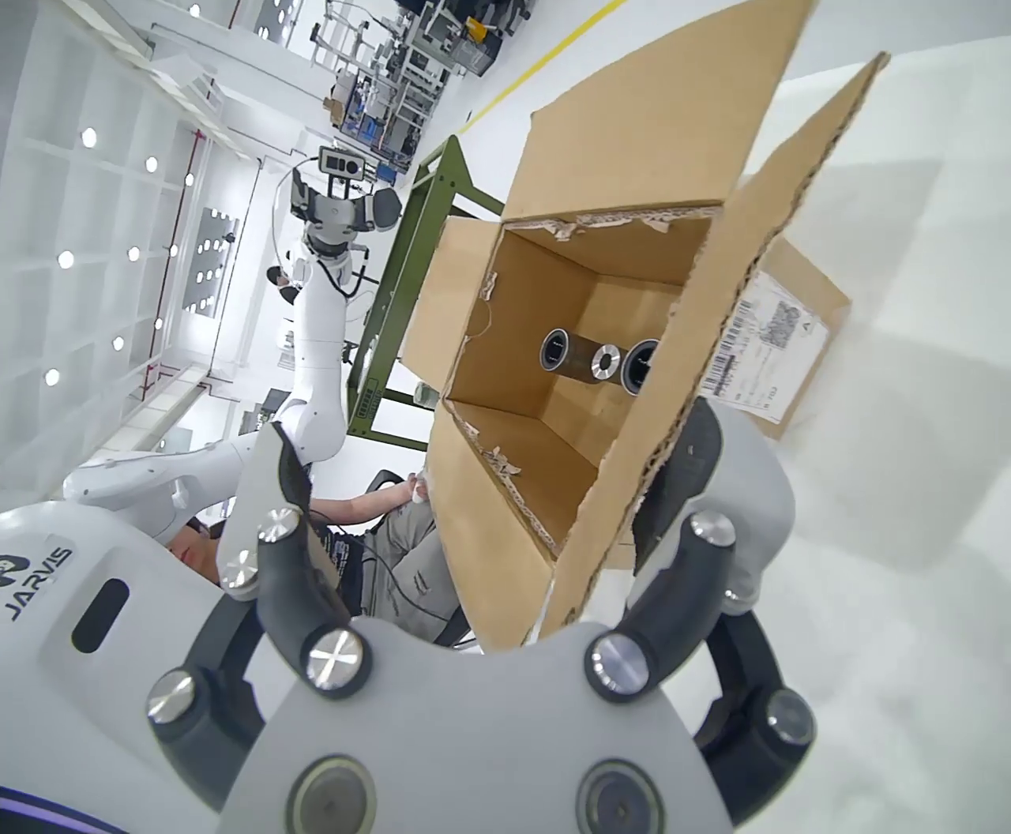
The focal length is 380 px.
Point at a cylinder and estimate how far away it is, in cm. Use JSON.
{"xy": [637, 360], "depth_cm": 32.3}
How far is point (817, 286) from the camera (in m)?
0.23
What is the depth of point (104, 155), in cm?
413.5
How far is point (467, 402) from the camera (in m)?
0.51
